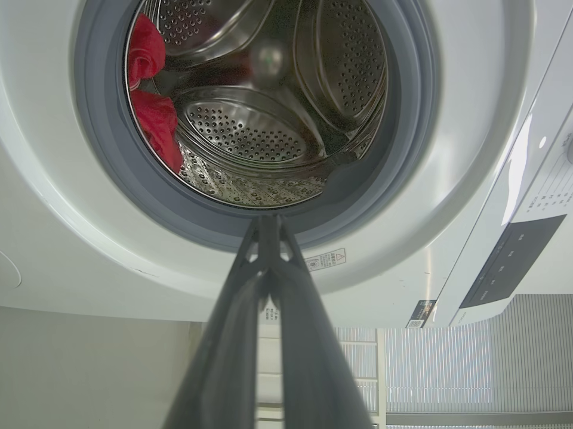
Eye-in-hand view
From the viewpoint of this photo, the surface at (56,187) is 0.329 m away.
From the viewpoint of this photo, the surface at (237,47) is 0.581 m away.
From the viewpoint of this photo, the surface at (350,117) is 0.650 m away.
From the viewpoint of this photo, the surface at (530,233) is 0.357 m away.
From the viewpoint of this photo, the surface at (37,302) is 0.443 m away.
